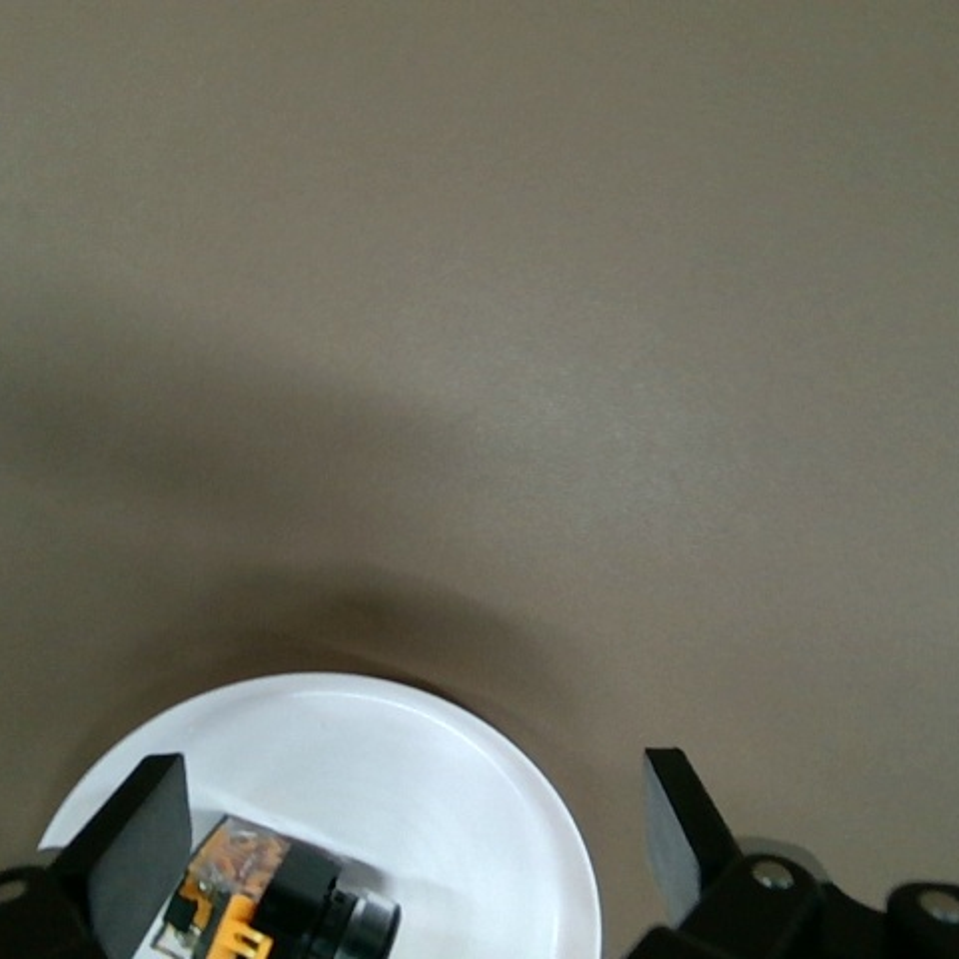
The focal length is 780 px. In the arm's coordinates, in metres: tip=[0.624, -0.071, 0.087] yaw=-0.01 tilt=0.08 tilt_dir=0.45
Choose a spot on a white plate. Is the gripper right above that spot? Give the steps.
White plate: pixel (366, 768)
Going straight down, the gripper lands at: (410, 638)
Gap right in the picture ≈ -0.016 m
Gap up in the picture ≈ -0.041 m
Picture right, in the arm's axes = (cos(yaw), sin(yaw)) = (cos(-0.01), sin(-0.01)) = (1.000, -0.010)
Picture up, in the arm's axes = (-sin(yaw), cos(yaw)) = (0.010, 1.000)
Move = gap right × picture right + gap up × picture up = -0.016 × (1.000, -0.010) + (-0.041) × (0.010, 1.000) = (-0.016, -0.041) m
Goal = tip + move = (0.624, -0.071) + (-0.016, -0.041) = (0.608, -0.112) m
Distance to move = √((-0.016)² + (-0.041)²) = 0.044 m
Lined up (within 0.02 m)? 0.044 ≥ 0.02, so no
